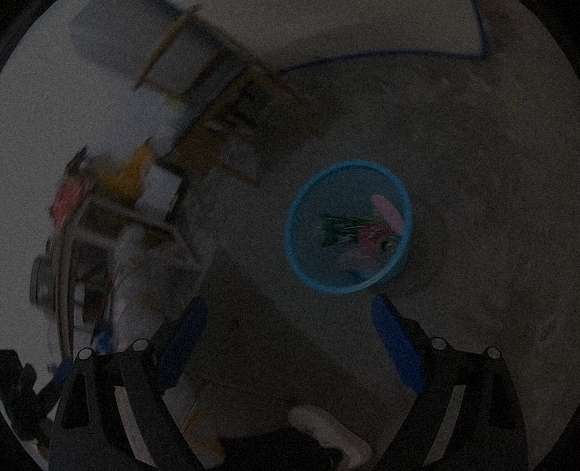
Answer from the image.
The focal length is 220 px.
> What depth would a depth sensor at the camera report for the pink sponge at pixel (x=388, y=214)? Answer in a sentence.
Its depth is about 38.1 cm.
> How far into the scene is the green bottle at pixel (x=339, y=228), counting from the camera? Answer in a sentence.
It's roughly 46.6 cm from the lens.
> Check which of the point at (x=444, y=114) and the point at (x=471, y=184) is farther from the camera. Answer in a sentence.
The more distant is the point at (x=444, y=114).
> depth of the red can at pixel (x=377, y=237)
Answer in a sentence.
It's about 38.4 cm away.
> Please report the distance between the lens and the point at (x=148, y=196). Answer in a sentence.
It's 141.1 cm away.
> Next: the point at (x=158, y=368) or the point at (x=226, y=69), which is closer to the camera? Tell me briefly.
the point at (x=158, y=368)
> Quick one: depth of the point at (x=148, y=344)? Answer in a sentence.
The point at (x=148, y=344) sits about 6.9 cm away.
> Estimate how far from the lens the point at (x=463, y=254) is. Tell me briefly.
Somewhere near 38.5 cm.
